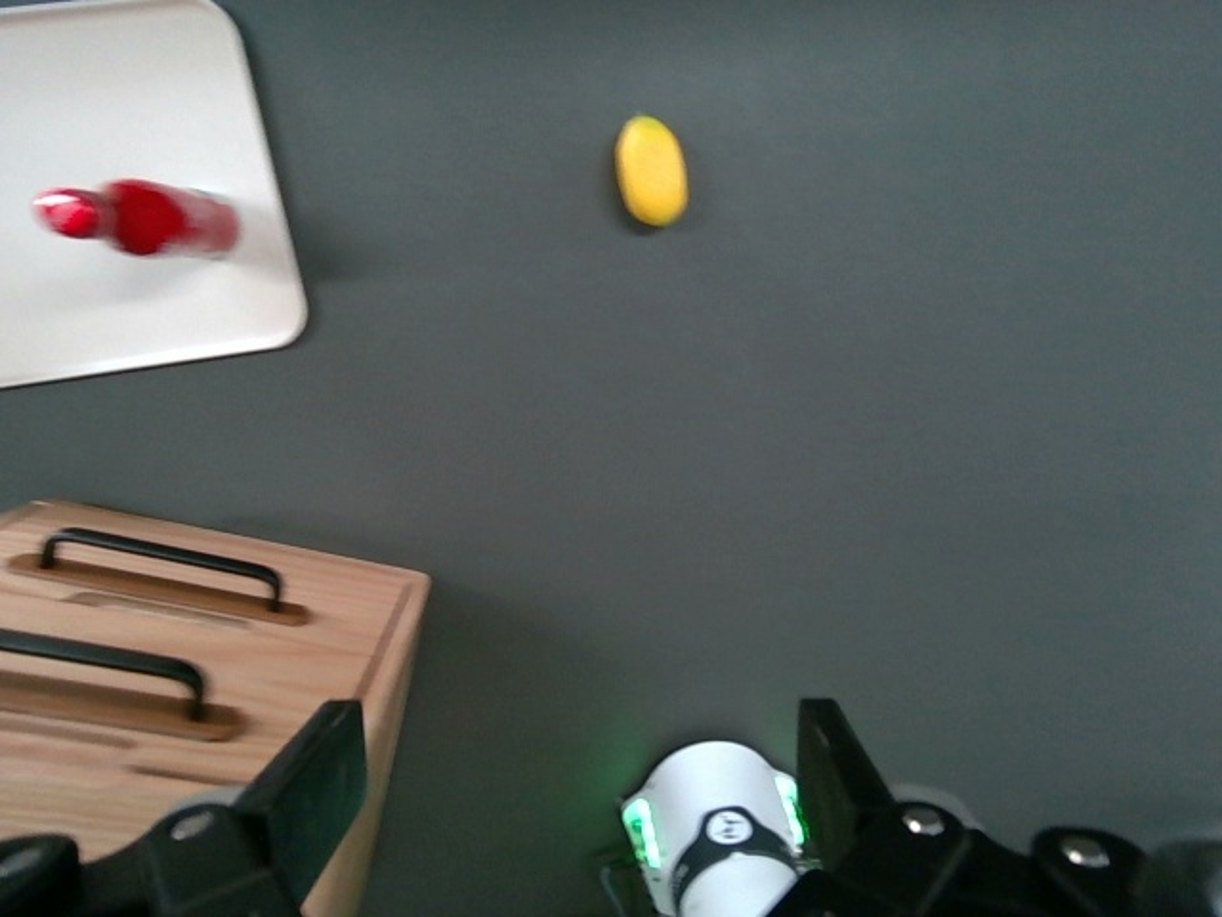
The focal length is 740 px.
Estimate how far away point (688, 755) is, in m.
0.761
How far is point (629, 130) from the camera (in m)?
0.578
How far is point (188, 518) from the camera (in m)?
0.645
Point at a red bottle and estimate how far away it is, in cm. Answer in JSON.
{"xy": [146, 218], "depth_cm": 45.9}
